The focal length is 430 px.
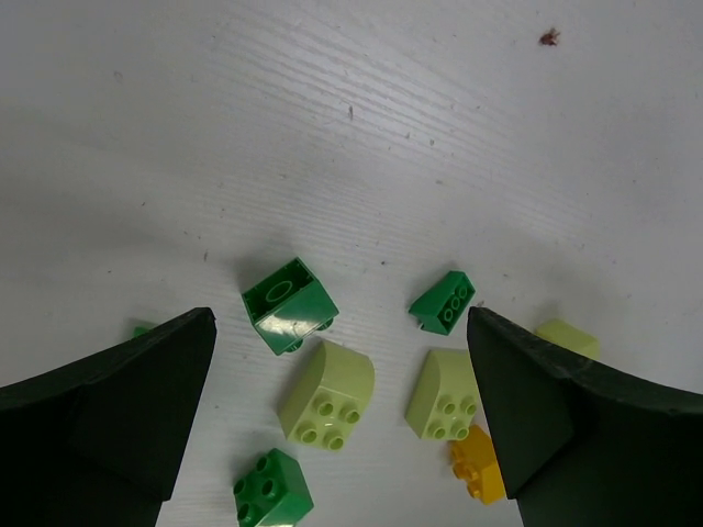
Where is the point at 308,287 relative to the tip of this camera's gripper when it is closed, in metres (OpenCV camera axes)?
(-0.013, -0.009, 0.022)

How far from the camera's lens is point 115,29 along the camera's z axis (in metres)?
0.147

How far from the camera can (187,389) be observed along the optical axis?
128 mm

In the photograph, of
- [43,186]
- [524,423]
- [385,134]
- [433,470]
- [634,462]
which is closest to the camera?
[634,462]

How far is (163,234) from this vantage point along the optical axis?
173 millimetres

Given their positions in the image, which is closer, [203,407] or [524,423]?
[524,423]

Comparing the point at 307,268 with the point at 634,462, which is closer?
the point at 634,462

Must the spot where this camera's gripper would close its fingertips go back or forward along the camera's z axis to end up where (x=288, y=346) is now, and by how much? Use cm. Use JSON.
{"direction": "forward", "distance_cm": 2.6}

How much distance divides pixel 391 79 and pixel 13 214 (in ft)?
0.513

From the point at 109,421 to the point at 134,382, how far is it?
0.44 inches

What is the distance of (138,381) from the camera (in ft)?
0.330

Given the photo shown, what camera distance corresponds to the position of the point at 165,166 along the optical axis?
0.166 metres

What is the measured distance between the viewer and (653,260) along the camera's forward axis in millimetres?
295

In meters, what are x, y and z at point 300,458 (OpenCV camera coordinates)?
(-0.030, 0.104, 0.236)

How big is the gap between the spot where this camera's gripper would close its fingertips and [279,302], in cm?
3.8

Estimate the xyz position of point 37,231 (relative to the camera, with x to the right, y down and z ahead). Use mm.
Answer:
(-117, -14, 157)

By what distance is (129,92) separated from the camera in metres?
0.154

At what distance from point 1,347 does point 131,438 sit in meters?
0.109

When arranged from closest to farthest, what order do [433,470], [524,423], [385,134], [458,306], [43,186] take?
[524,423] < [43,186] < [385,134] < [458,306] < [433,470]

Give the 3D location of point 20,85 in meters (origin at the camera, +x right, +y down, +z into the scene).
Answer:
(-0.112, -0.062, 0.142)

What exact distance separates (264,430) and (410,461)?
0.332 ft

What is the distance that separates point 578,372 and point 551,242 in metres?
0.186

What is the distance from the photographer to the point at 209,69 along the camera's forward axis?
0.161 m

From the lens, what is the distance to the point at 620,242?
0.277 m

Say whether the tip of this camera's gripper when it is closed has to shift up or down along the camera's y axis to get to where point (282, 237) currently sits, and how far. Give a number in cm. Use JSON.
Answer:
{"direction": "up", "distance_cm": 3.0}

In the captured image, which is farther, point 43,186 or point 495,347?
point 43,186

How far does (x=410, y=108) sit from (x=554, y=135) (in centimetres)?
9.0
